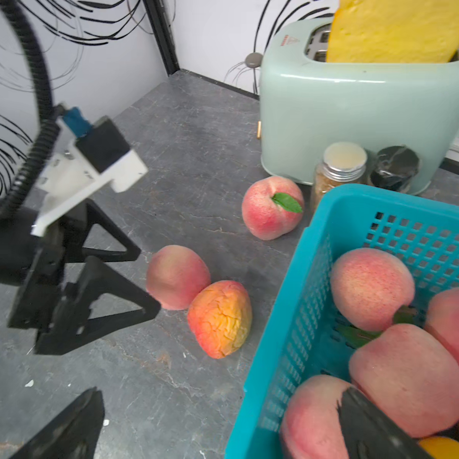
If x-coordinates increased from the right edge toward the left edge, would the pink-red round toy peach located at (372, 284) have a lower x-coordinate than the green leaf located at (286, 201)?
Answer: Yes.
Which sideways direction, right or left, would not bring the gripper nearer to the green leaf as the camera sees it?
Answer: Left.
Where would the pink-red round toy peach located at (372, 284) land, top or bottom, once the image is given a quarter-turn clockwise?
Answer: Bottom.
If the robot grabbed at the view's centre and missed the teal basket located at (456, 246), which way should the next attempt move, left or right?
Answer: Right.
